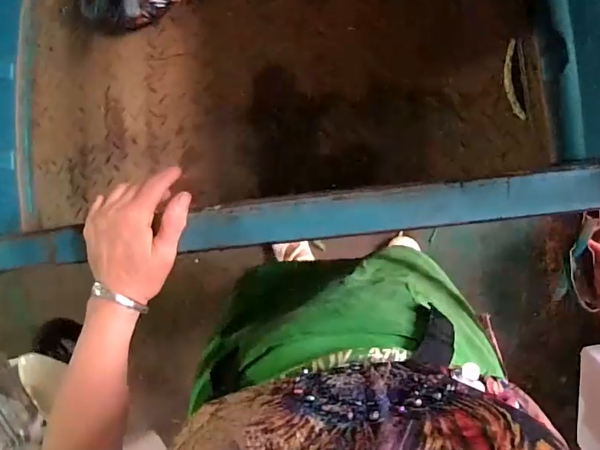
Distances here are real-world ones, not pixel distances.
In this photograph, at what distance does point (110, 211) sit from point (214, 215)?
0.10 metres

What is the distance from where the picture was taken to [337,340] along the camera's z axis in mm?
386

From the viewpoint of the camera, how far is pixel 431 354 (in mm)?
359

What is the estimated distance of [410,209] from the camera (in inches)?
15.66

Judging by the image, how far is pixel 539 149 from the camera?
0.62m

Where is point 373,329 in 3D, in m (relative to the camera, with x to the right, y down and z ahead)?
(0.062, 0.090, 0.398)

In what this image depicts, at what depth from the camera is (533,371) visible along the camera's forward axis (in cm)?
116.4

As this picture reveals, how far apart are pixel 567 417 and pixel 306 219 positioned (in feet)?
3.78

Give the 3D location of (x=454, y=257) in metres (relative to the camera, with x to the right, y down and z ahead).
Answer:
(0.430, 0.093, 1.260)

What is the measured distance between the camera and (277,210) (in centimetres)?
41.5

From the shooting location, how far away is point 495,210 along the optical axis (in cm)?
38.1

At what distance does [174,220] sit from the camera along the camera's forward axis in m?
0.41

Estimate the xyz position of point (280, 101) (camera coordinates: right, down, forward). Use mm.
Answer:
(-37, -203, 764)

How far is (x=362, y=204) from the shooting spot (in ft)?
1.33
